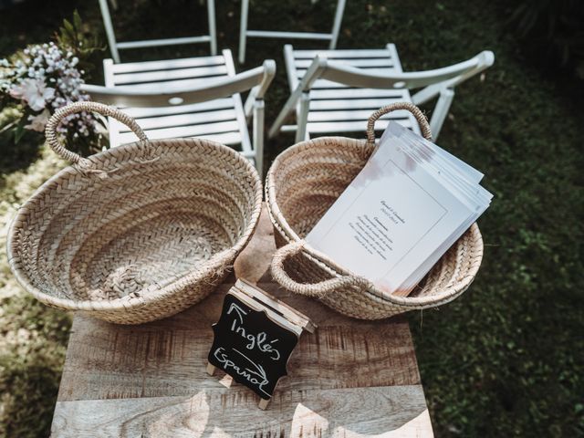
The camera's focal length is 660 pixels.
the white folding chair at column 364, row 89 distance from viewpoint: 1.64 m
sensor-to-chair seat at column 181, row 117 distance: 1.51 m
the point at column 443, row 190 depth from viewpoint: 1.09 m
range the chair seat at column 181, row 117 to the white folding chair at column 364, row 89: 0.46 m
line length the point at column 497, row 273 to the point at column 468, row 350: 0.25 m
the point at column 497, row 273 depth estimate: 1.80 m
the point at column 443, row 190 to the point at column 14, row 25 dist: 1.59 m
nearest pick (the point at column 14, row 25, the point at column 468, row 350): the point at column 468, row 350
